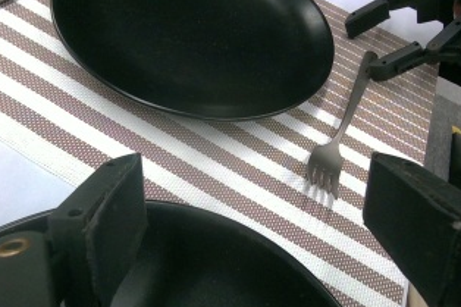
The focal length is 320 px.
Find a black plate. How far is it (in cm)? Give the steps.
Position in the image: (209, 46)
Opposite edges: (66, 48), (332, 48)
Apparent span = 332 − 66 = 266 px
True span ≈ 19.2 cm
Distance = focal length × true span / apparent span = 320 × 19.2 / 266 = 23.1 cm
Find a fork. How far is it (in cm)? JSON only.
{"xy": [325, 160], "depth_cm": 22.3}
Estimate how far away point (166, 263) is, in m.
0.142
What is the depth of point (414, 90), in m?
0.291
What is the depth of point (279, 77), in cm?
24.1
